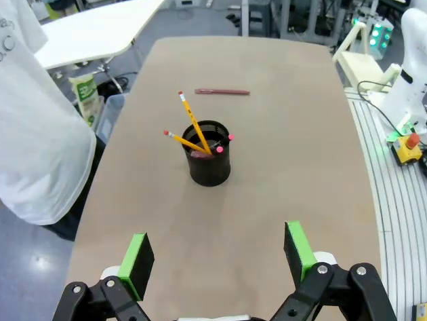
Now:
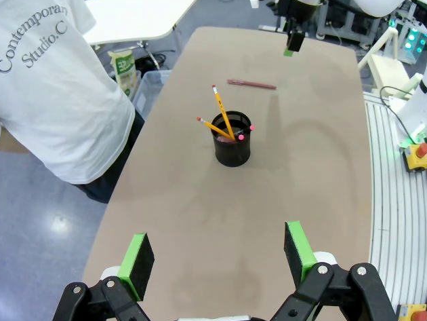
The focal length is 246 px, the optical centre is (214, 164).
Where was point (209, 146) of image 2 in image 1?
[182, 166]
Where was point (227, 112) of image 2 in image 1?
[199, 123]
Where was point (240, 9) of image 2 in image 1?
[200, 24]
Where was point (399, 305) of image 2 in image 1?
[414, 305]
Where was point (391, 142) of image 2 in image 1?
[377, 137]
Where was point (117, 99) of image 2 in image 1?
[75, 123]
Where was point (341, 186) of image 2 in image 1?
[338, 192]
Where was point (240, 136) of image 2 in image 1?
[218, 148]
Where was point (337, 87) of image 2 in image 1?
[315, 86]
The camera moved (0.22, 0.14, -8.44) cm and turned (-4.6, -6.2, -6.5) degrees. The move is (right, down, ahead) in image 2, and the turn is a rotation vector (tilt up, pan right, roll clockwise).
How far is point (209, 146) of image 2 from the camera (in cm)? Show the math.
Match in image 1: (182, 166)
Lens distortion: small
Without the rotation = (182, 166) rotated by (4.6, 6.2, 6.5) degrees = (210, 144)
Shift in y = 144 - 146 = -2 px, too small to triangulate
Depth ≈ 59.4 cm
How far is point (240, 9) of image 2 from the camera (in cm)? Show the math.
Match in image 1: (200, 24)
Lens distortion: too large to triangulate
Depth ≈ 265.1 cm
